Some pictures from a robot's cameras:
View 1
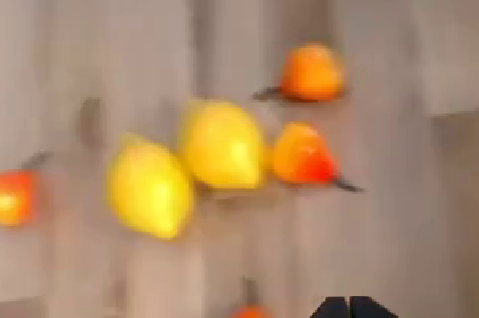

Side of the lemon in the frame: left.
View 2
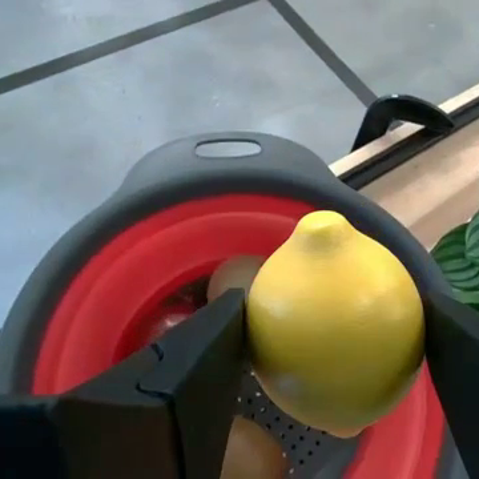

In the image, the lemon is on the right.
